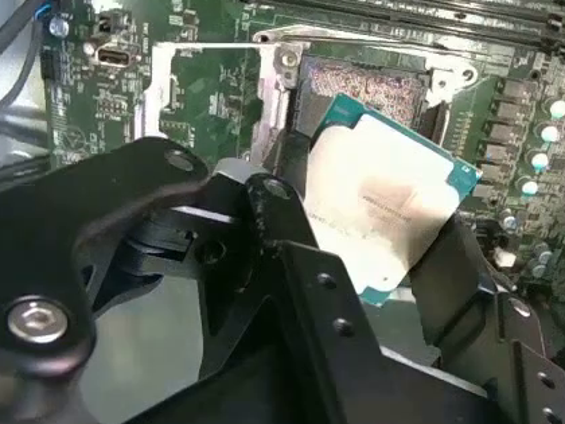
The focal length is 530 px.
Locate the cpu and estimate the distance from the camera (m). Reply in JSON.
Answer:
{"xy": [377, 206], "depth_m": 0.143}

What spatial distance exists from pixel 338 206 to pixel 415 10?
129mm

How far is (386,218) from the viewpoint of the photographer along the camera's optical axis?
0.144 metres

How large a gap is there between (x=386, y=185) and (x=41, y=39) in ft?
0.604

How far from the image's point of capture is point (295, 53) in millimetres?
236

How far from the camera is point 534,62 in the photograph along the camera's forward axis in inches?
9.35

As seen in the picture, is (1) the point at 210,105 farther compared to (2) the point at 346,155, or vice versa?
(1) the point at 210,105

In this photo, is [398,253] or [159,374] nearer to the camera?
[398,253]

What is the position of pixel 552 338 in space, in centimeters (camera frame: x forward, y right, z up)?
(26.5, 14.2, -6.7)

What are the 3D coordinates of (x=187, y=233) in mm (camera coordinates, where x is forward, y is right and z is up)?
(107, -18, -4)

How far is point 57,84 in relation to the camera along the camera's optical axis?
0.255 m

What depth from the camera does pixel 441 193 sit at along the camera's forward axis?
140 mm

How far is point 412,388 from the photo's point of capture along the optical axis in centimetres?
8.3

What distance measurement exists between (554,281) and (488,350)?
0.724 ft

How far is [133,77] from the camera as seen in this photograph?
251 millimetres

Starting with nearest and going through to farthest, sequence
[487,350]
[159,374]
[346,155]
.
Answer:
[487,350], [346,155], [159,374]

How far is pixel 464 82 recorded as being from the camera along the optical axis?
0.242m

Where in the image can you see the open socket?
[357, 88]

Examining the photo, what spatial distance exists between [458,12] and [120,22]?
147 millimetres
